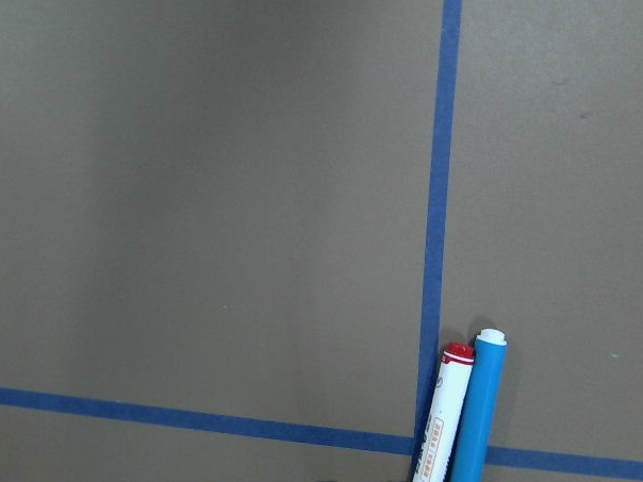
The spot at (171, 322) is how far from the camera? Use inches. Leave out the unit.
11.0

So how far away from us is the spot at (409, 200) in this picture? Use inches. Leave out the unit.
10.7

how far is the spot at (450, 370) from the spot at (409, 200) in real life
Use inches. Leave out the unit.
3.7

The spot at (312, 132) is how far from the camera? Use inches. Leave out the unit.
10.9

How far off is the spot at (450, 370) from whoever took this picture? Use inches. Leave out the unit.
10.1

